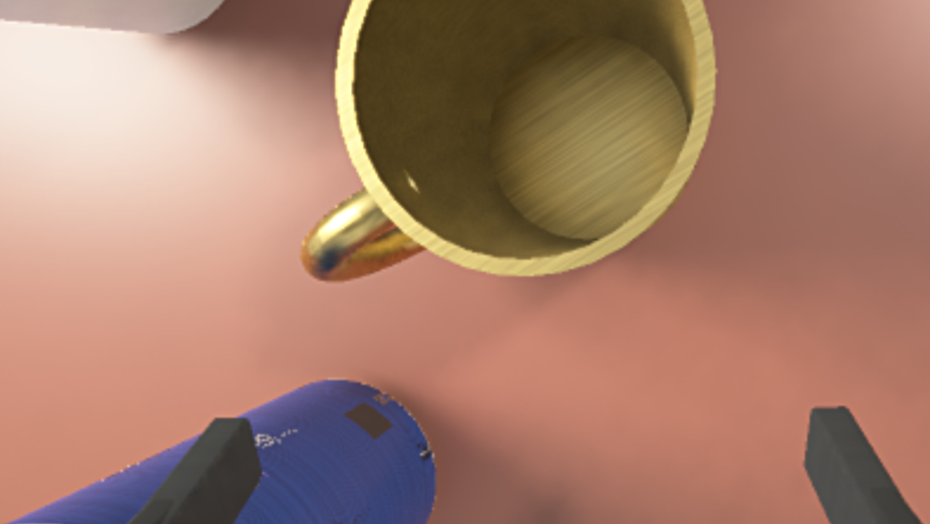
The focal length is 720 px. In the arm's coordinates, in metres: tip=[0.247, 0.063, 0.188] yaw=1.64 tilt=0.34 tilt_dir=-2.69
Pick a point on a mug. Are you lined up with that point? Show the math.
Mug: pixel (518, 88)
Where the gripper would land: (595, 339)
Offset right in the image ≈ -0.023 m
Offset up in the image ≈ 0.080 m
Image right, in the arm's axes = (cos(yaw), sin(yaw)) = (cos(1.64), sin(1.64)) = (-0.069, 0.998)
Image up, in the arm's axes = (-sin(yaw), cos(yaw)) = (-0.998, -0.069)
Move = offset right × image right + offset up × image up = -0.023 × (-0.069, 0.998) + 0.080 × (-0.998, -0.069) = (-0.078, -0.028) m
New position = tip + move = (0.247, 0.063) + (-0.078, -0.028) = (0.169, 0.035) m
Length of the move = √((-0.078)² + (-0.028)²) = 0.083 m
Lined up (within 0.02 m)? 0.083 ≥ 0.02, so no
